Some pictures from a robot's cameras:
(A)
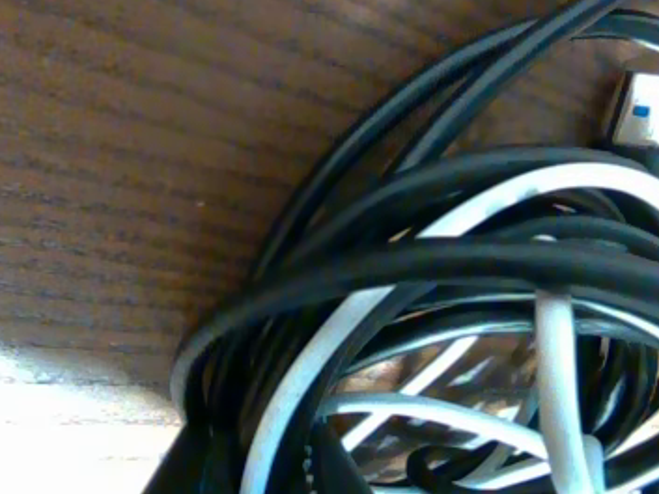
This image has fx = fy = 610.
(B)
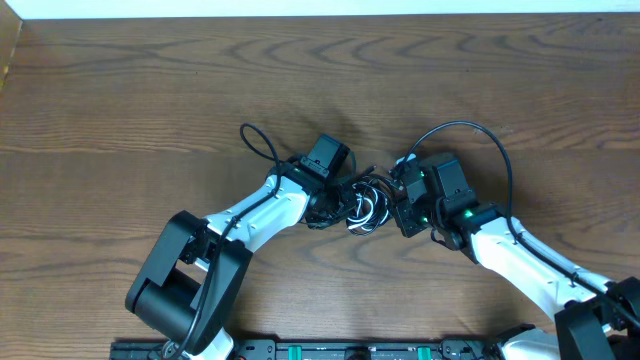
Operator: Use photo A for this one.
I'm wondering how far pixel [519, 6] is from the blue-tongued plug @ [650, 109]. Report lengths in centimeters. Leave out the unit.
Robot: 3.3
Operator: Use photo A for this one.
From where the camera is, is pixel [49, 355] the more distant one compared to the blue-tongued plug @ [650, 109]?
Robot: No
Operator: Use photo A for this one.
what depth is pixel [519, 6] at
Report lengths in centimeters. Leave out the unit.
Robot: 9.6
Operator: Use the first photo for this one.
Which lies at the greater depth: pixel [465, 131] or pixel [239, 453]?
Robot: pixel [465, 131]
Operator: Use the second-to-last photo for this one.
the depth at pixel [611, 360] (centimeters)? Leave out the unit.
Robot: 11.5
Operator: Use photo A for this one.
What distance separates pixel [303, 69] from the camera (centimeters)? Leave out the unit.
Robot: 8.3
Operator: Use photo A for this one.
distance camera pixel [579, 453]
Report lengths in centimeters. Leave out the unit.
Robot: 7.5
